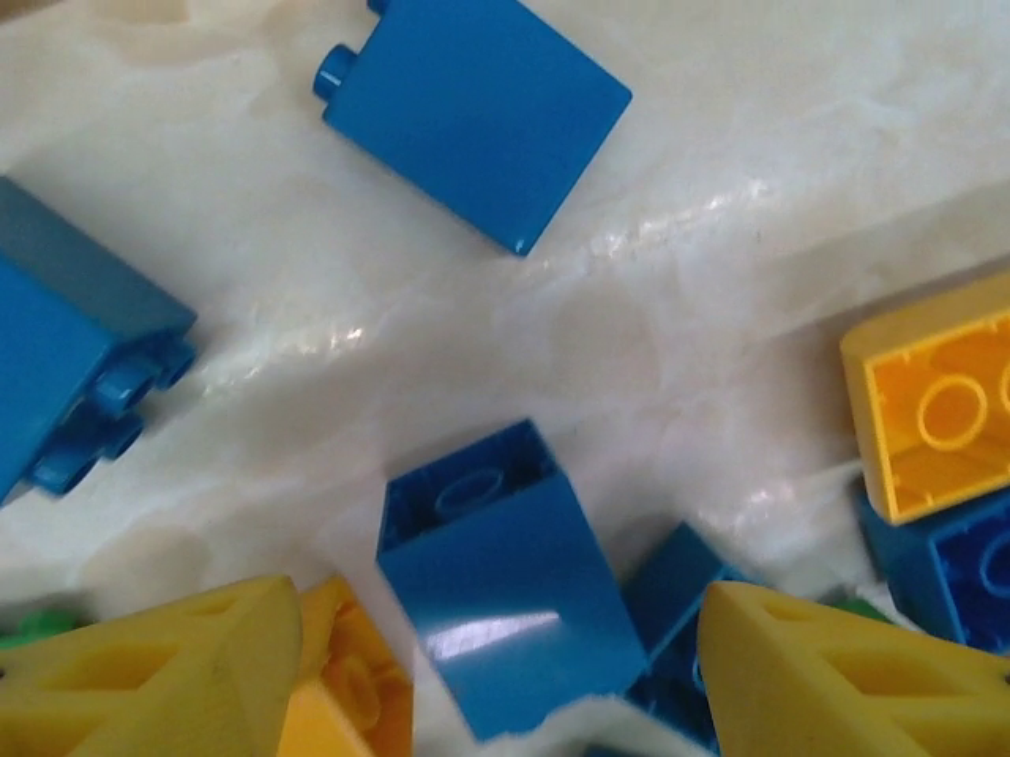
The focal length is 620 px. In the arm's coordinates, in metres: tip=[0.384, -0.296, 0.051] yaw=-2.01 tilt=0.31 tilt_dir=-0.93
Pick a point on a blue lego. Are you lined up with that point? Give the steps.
Blue lego: at (497, 592)
Where the gripper would land: (498, 605)
Offset right in the image ≈ 0.000 m
Offset up in the image ≈ 0.002 m
Image right, in the arm's axes = (cos(yaw), sin(yaw)) = (cos(-2.01), sin(-2.01)) = (-0.425, -0.905)
Image up, in the arm's axes = (-sin(yaw), cos(yaw)) = (0.905, -0.425)
Move = offset right * image right + offset up * image up = 0.000 * (-0.425, -0.905) + 0.002 * (0.905, -0.425) = (0.002, -0.001) m
Goal = tip + move = (0.384, -0.296) + (0.002, -0.001) = (0.386, -0.297) m
Distance to move = sqrt(0.002^2 + (-0.001)^2) = 0.002 m
Lined up (within 0.02 m)? 0.002 < 0.02, so yes
